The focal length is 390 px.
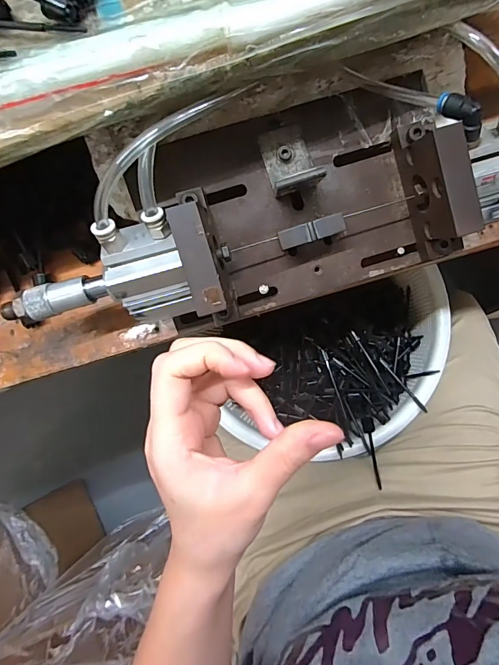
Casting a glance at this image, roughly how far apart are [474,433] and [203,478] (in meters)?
0.383

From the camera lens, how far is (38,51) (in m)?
0.208

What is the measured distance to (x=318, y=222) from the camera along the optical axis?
0.273 meters

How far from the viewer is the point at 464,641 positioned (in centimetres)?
20.1

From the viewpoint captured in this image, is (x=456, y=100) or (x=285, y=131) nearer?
(x=456, y=100)

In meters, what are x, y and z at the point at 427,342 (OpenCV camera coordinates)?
(0.252, 0.011, 0.520)

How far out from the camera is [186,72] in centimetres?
20.8

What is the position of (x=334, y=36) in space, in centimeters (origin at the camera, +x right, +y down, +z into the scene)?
(5.1, -17.5, 20.4)

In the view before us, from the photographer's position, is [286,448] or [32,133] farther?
[32,133]

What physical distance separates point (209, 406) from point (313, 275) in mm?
143

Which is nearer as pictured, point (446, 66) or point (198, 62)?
point (198, 62)

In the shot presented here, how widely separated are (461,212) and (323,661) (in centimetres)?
28.2

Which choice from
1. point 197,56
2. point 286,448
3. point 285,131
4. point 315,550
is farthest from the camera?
point 315,550

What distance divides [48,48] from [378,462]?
0.476 meters

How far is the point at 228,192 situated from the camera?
11.83 inches

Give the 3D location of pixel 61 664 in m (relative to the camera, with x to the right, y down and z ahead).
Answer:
(-0.226, 0.407, 0.561)

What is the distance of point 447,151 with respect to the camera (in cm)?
22.1

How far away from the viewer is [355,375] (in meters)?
0.483

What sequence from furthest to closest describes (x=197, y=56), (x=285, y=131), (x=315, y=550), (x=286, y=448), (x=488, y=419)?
(x=488, y=419) > (x=315, y=550) > (x=285, y=131) > (x=197, y=56) > (x=286, y=448)

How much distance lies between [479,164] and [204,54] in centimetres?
18.7

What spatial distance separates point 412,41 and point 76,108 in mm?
264

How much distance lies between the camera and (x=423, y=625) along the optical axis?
0.731 ft

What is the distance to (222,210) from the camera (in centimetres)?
30.5
